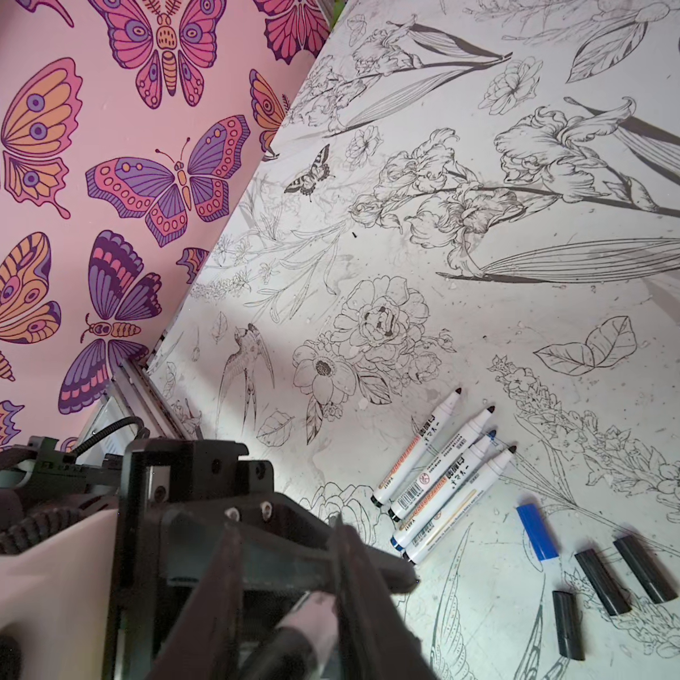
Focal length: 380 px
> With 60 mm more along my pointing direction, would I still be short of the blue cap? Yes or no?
yes
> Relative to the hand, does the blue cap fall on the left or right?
right
